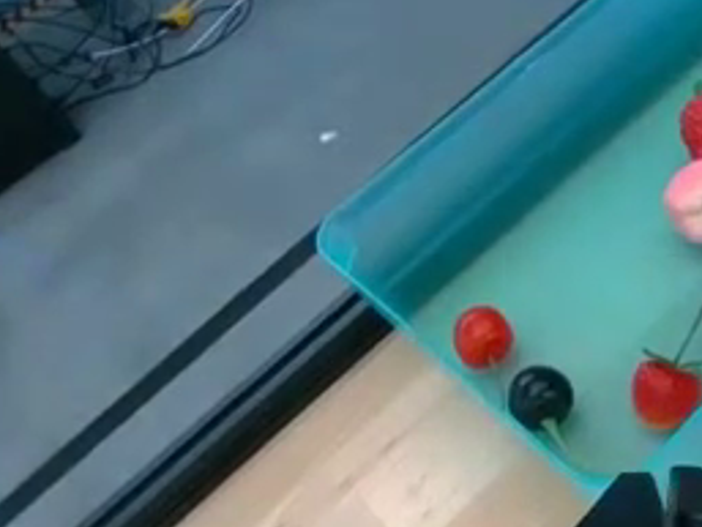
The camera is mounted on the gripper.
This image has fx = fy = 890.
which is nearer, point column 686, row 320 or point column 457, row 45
point column 686, row 320
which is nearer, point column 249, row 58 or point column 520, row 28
point column 520, row 28
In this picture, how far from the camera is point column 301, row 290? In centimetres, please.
184
